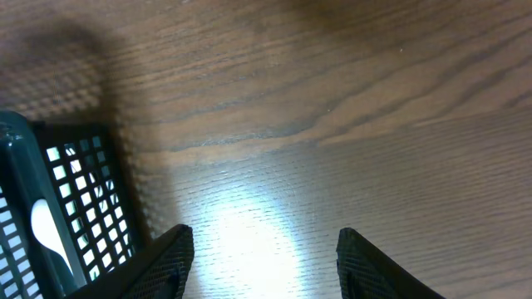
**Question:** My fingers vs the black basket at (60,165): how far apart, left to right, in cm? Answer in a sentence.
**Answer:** Lining my fingers up with the black basket at (60,165) takes a sideways move of 12.9 centimeters left.

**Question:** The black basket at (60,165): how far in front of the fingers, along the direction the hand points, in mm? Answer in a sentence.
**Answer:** Moving straight along its axis, the tool tip reaches the level of the black basket at (60,165) after 77 millimeters.

